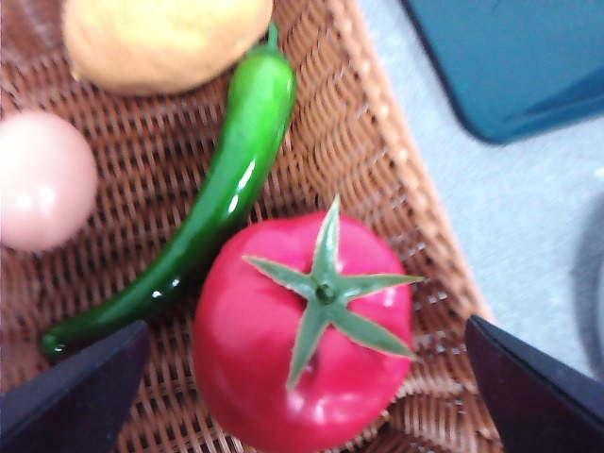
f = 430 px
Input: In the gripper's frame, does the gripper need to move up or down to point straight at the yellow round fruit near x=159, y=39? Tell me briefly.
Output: It's up in the gripper's frame.
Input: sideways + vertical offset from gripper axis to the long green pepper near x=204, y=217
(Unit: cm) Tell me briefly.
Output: I'd say 4.5 cm to the left and 1.2 cm up.
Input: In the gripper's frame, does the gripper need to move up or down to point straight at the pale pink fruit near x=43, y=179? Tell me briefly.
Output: Go up.
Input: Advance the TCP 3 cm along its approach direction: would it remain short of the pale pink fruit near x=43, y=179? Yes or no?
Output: Yes
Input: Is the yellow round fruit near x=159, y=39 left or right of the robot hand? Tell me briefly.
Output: That's left.
